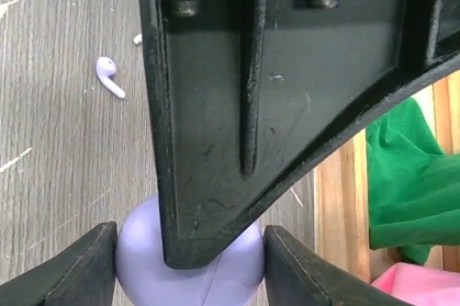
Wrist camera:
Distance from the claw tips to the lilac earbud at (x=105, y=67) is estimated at 0.203 m.
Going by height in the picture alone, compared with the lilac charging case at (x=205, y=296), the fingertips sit higher.
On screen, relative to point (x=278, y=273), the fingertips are higher.
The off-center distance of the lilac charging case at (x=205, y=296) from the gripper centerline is 0.005 m right.
